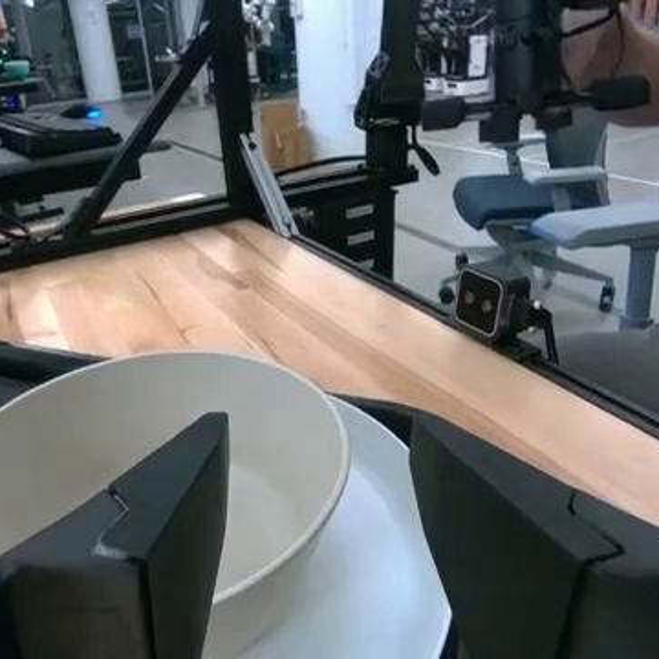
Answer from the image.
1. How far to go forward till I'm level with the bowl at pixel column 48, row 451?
17.0 cm
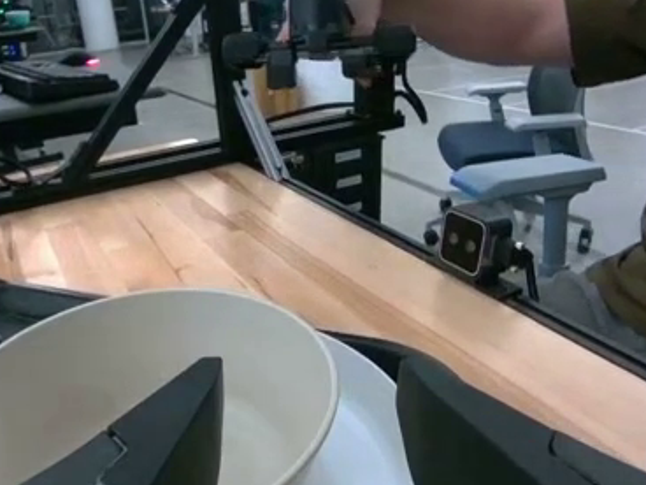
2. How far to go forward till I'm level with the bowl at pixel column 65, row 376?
17.8 cm
